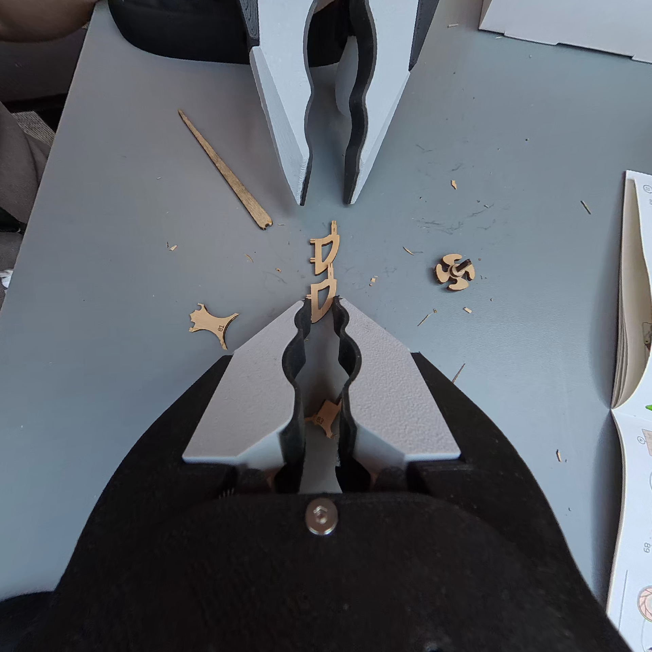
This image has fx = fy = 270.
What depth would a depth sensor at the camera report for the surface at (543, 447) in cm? 14.2
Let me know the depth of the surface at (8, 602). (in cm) 12.3
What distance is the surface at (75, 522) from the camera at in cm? 13.3
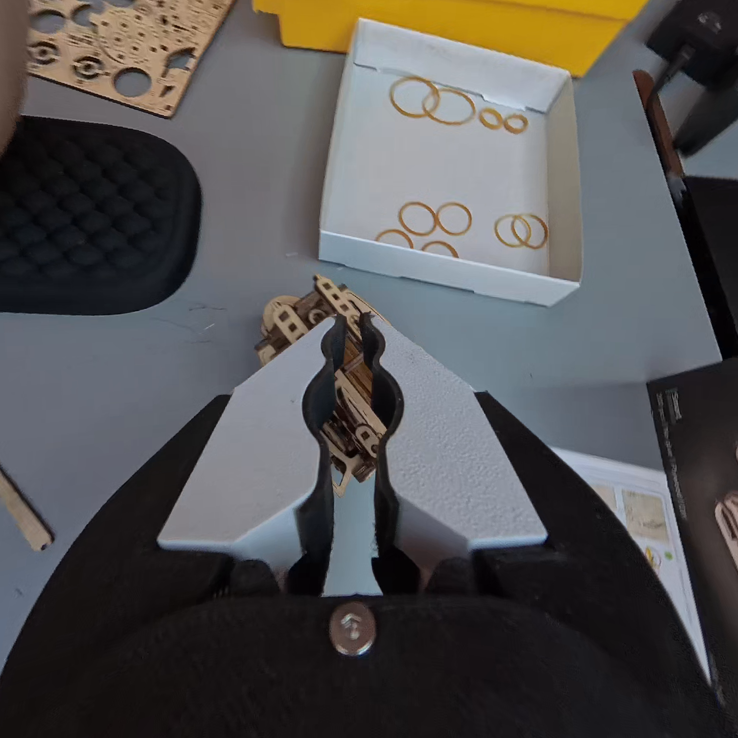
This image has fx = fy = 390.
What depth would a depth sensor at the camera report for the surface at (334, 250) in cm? 24.8
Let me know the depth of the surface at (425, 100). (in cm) 31.0
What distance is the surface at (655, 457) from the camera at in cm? 26.7
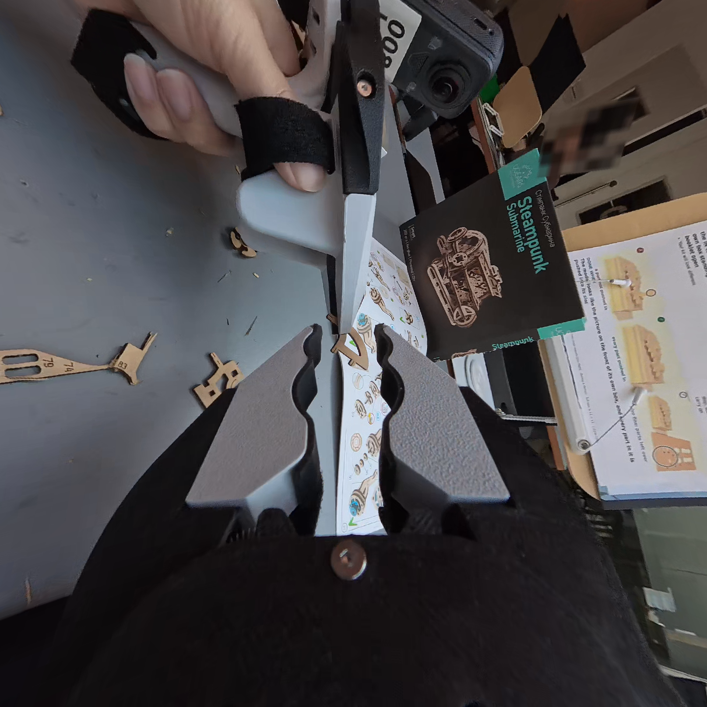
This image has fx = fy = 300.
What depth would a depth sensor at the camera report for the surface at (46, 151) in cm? 13.6
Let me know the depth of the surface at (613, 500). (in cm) 33.6
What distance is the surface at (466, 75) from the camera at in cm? 16.3
